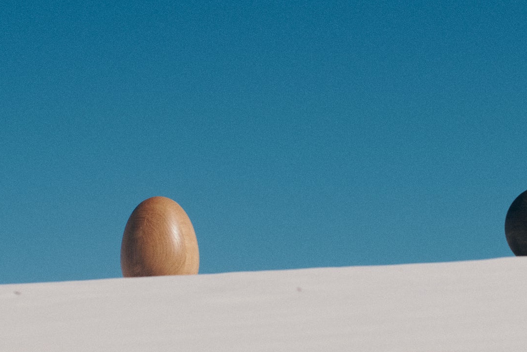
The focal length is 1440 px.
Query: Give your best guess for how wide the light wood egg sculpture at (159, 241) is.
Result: ~61 mm
